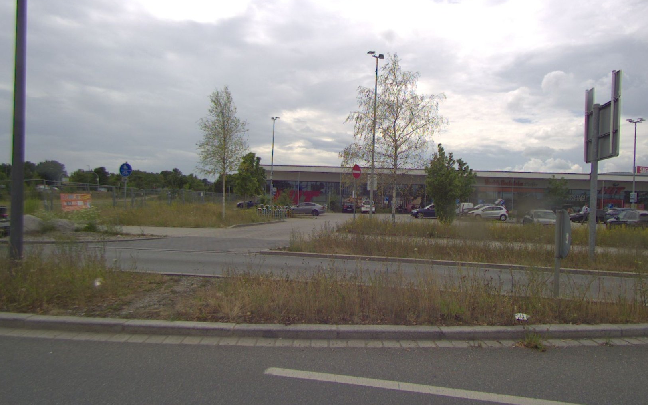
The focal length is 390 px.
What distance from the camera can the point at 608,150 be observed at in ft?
31.9

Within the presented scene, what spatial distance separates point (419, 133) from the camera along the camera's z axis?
58.9 feet

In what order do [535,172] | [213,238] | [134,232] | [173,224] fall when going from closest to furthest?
[213,238]
[134,232]
[173,224]
[535,172]

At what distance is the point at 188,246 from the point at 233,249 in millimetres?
1355

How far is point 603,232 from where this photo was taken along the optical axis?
14765mm

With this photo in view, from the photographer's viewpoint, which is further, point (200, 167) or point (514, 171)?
point (514, 171)

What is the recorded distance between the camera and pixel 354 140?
18.2m

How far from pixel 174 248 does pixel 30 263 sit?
496 cm

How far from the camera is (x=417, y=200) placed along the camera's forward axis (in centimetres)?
6279

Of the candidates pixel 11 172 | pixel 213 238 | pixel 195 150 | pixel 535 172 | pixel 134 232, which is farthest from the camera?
pixel 535 172

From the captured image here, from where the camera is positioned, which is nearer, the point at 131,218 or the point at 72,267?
the point at 72,267

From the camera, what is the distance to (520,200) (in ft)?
220

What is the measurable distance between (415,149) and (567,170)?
50668 millimetres

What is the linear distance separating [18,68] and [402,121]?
1416cm

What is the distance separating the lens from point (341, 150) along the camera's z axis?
19074 mm

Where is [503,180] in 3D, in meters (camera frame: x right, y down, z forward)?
(28.47, -3.44, 61.30)

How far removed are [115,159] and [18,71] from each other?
45.5ft

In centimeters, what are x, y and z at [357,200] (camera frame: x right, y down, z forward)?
(552, -24, 6376)

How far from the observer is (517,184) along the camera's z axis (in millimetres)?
61233

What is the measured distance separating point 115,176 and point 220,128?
5172mm

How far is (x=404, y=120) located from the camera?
1780cm

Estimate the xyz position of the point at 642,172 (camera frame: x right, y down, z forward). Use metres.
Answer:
(46.19, -4.24, 55.18)

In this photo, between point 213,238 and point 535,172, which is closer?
point 213,238
